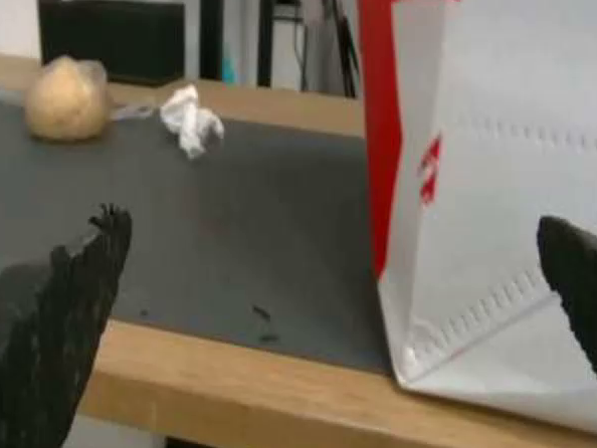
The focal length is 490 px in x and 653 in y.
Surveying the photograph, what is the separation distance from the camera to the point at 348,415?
0.219 meters

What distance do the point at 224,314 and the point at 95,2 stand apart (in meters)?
0.639

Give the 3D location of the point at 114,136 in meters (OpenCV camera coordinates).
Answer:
(-0.199, -0.071, 0.526)

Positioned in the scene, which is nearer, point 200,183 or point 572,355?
point 572,355

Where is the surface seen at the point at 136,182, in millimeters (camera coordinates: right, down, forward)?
(-144, -28, 433)

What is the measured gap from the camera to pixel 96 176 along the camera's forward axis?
43.5cm

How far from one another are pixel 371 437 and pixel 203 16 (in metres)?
0.911

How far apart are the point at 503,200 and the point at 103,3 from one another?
2.388 ft

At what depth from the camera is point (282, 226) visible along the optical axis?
0.384m

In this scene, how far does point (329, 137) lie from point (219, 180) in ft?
0.663

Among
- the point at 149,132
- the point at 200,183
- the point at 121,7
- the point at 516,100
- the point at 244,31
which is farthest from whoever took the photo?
the point at 244,31

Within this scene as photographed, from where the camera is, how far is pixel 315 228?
38.6 cm

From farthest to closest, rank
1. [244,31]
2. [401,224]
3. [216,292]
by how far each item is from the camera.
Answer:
1. [244,31]
2. [216,292]
3. [401,224]

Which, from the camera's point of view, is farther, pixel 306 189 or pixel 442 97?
pixel 306 189

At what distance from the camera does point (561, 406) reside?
20.8 centimetres

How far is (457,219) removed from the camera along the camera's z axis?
215mm

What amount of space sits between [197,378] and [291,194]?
0.743 feet

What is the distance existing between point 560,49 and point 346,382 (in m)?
0.143

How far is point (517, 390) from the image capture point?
214 mm

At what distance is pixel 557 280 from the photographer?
0.383ft

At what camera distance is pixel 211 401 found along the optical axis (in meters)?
0.224

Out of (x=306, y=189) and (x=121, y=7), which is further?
(x=121, y=7)

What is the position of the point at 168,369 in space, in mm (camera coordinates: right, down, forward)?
(-62, 52, 234)
